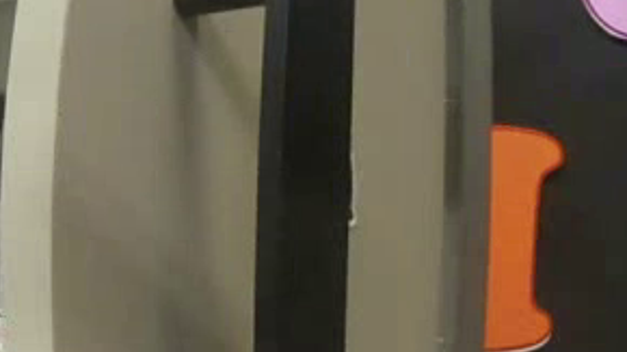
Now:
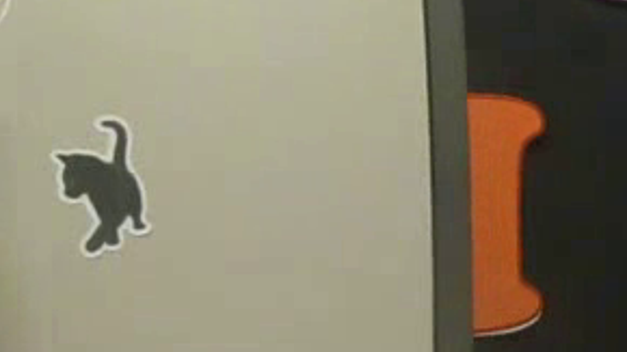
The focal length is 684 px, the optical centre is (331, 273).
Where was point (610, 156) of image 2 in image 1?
[624, 188]
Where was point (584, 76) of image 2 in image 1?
[603, 113]
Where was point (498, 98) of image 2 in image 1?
[521, 130]
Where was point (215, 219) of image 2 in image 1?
hidden
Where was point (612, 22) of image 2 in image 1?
out of view
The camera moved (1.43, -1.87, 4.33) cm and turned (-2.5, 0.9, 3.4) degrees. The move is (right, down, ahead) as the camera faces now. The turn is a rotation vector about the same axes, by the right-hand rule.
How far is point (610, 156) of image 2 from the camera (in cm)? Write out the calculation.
Same point in image 1: (624, 188)
Lens distortion: too large to triangulate
Depth ≈ 71.4 cm
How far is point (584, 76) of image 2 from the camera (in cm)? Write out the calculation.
Same point in image 1: (603, 113)
Lens distortion: too large to triangulate
Depth ≈ 70.4 cm
